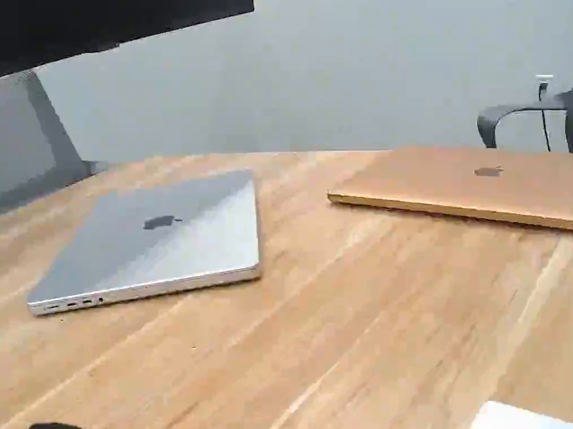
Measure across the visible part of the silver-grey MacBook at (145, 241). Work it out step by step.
Actual size: about 21.9 cm
Edge pixels: (57, 257), (257, 222)
Size in pixels = sqrt((257 - 57)^2 + (257 - 222)^2) = 203 px
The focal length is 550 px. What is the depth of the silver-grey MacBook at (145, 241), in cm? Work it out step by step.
Distance from the camera = focal length * actual size / size in pixels = 550 * 21.9 / 203 = 59.3 cm
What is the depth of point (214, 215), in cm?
61.6
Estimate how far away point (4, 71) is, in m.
0.646
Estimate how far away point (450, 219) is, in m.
0.535
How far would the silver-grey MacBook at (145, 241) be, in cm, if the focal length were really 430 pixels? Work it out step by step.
Distance from the camera = focal length * actual size / size in pixels = 430 * 21.9 / 203 = 46.4 cm
